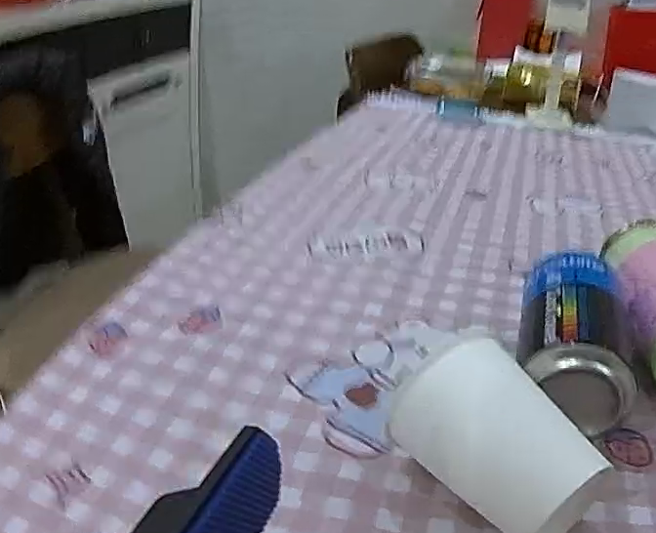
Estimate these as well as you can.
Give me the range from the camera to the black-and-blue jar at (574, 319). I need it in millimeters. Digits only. 289
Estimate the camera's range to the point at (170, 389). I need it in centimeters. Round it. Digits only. 34
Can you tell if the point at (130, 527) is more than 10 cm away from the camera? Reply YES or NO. YES
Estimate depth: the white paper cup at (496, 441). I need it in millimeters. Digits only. 232
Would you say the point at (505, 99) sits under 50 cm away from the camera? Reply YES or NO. NO
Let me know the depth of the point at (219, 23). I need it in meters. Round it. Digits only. 1.56
